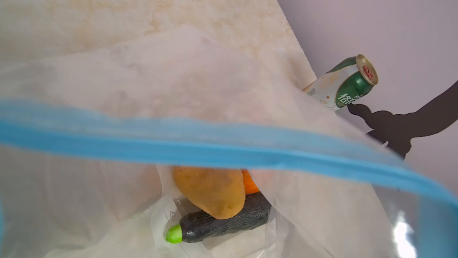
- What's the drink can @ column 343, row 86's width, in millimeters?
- 63 mm
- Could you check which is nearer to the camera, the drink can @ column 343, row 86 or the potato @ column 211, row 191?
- the potato
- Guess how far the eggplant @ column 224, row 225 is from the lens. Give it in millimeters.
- 241 mm
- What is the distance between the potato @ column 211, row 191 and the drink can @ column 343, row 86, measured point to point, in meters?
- 0.299 m
